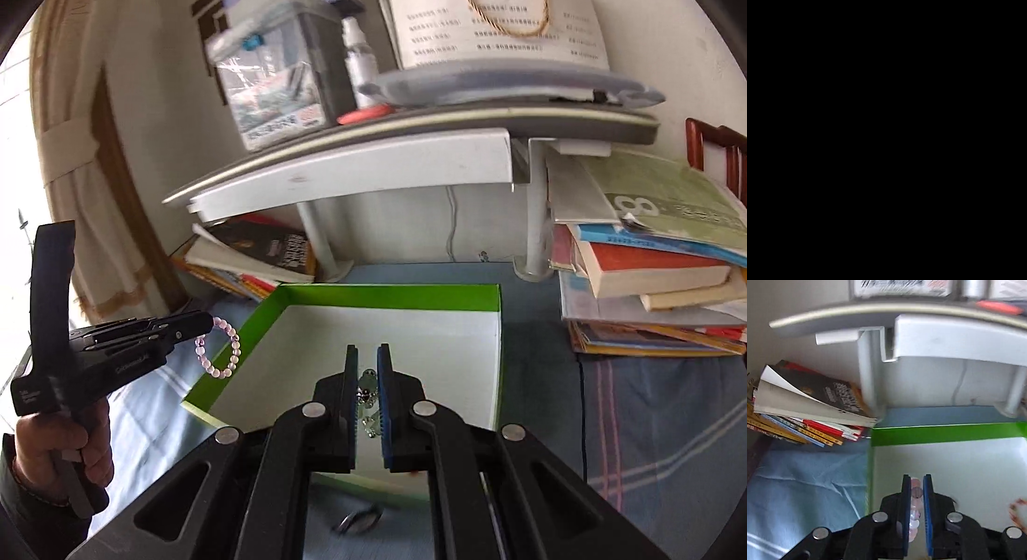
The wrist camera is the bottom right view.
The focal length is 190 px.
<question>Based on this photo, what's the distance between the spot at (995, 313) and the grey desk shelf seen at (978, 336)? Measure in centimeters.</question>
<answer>3 centimeters.</answer>
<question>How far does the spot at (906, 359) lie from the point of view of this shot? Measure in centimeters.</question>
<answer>41 centimeters.</answer>
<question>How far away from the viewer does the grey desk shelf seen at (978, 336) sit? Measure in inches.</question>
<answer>4 inches.</answer>
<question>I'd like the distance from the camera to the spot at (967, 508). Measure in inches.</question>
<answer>9 inches.</answer>
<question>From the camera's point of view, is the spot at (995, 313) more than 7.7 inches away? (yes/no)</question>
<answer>No.</answer>
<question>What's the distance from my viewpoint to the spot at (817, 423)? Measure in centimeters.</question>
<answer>32 centimeters.</answer>
